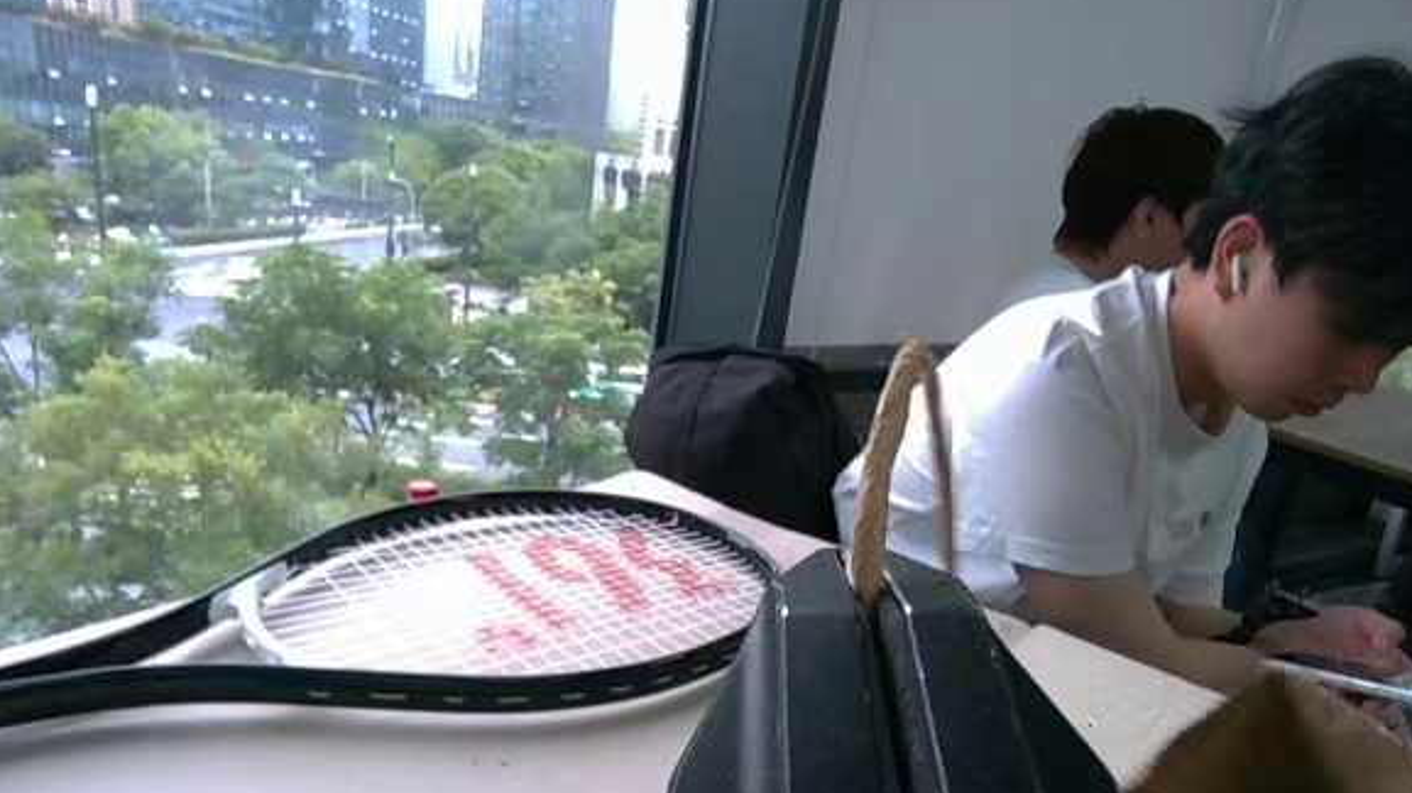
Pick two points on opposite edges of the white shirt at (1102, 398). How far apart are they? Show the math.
Physical span ≈ 25.4 cm
Endpoints: (1102, 285), (1102, 573)
Span in pixels = 573 - 285 = 288 px
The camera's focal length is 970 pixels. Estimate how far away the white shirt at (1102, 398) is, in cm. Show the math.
Distance = focal length * physical span / span in pixels = 970 * 25.4 / 288 = 85.5 cm
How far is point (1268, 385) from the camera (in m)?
0.78
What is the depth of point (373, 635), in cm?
51.8
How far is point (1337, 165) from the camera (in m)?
0.67
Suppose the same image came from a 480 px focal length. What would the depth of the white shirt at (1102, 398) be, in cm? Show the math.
Distance = focal length * physical span / span in pixels = 480 * 25.4 / 288 = 42.3 cm
